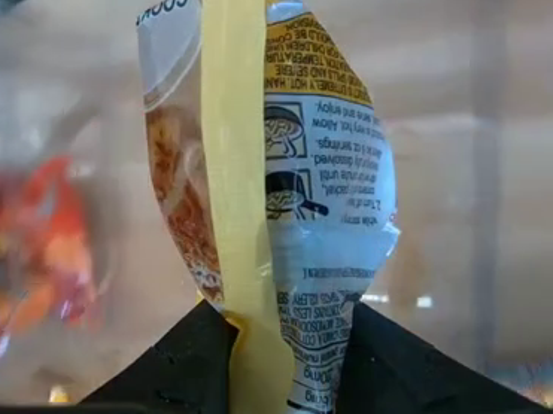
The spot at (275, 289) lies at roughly 72 mm from the camera.
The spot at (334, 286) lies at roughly 75 mm from the camera.
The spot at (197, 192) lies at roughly 74 mm from the camera.
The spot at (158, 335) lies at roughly 336 mm from the camera.
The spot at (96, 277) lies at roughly 348 mm from the camera.
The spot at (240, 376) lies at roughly 75 mm from the camera.
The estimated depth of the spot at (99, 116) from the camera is 355 mm.
